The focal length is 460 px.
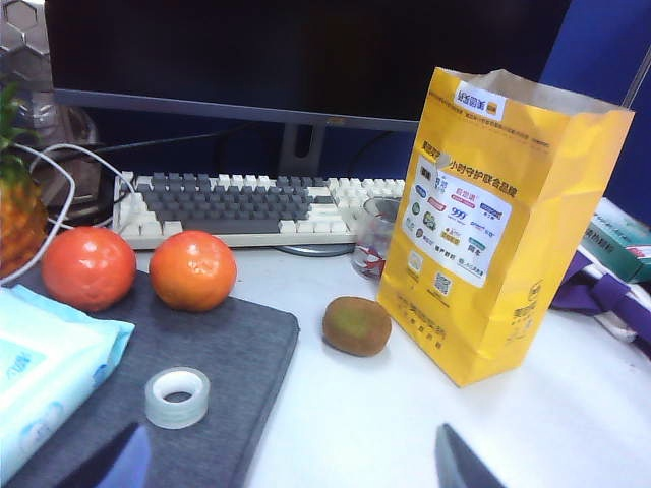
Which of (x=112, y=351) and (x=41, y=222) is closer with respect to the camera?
(x=112, y=351)

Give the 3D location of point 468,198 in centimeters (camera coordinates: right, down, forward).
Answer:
(12.0, -4.2, 41.3)

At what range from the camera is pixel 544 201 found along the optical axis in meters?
0.364

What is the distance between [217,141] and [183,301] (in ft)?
1.102

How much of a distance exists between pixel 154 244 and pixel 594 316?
0.574 m

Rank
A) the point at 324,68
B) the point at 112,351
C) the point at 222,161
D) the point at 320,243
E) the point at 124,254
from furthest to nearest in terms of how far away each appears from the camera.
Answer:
the point at 222,161
the point at 320,243
the point at 324,68
the point at 124,254
the point at 112,351

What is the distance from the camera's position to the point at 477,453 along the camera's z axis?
40.3 cm

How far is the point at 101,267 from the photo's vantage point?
0.408 meters

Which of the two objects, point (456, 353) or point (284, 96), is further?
point (284, 96)

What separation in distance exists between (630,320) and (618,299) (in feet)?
0.094

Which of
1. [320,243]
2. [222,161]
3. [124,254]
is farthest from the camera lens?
[222,161]

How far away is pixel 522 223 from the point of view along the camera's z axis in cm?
37.3

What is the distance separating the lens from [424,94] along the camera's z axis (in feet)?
2.019

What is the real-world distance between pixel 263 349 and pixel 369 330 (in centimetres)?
10.4

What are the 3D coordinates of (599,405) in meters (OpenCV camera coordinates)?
(0.274, 0.165, 0.479)

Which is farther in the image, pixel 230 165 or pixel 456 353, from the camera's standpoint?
pixel 230 165

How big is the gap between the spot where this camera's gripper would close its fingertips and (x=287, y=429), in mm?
317

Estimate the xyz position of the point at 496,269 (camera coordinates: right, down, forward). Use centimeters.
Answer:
(14.1, 2.1, 40.1)

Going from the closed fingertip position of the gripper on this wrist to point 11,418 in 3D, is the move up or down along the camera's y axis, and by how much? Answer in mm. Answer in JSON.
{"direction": "down", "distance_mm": 69}

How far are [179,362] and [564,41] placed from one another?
78.8 centimetres

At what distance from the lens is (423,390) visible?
1.489 ft

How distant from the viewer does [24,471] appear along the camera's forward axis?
29.5 centimetres

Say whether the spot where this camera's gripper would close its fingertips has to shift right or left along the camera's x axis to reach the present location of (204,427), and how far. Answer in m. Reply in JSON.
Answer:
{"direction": "left", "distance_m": 0.088}

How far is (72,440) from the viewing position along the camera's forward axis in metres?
0.320

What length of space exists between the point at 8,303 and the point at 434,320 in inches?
14.86

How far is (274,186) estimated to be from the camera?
67.4cm

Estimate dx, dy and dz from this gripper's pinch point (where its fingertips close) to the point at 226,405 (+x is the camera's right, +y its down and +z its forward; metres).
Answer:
(-0.077, 0.090, 0.275)
